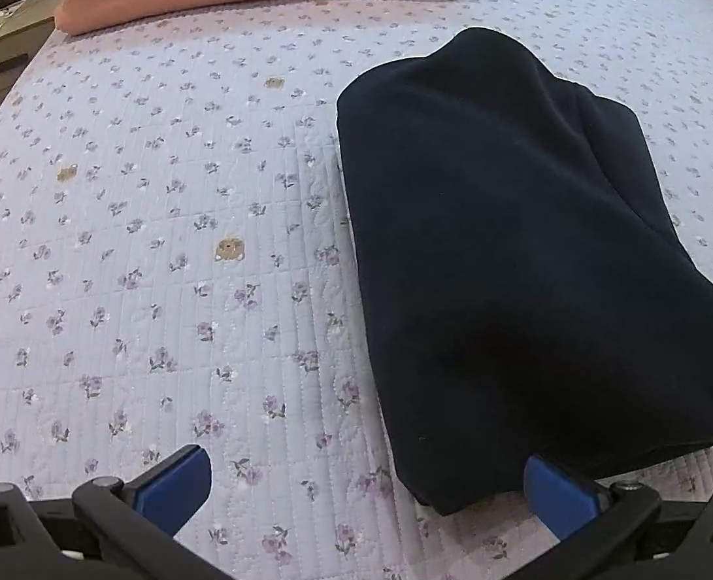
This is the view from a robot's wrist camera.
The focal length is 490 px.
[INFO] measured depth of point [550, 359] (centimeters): 19.8
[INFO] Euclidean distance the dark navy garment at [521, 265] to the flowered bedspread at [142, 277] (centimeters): 23.2
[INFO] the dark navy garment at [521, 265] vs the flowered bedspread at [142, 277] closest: dark navy garment
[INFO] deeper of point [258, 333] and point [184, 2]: point [184, 2]
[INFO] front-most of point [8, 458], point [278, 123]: point [8, 458]
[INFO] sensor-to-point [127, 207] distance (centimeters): 33.9
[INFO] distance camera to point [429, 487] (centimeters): 18.7
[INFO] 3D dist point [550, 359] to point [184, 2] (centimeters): 66.6
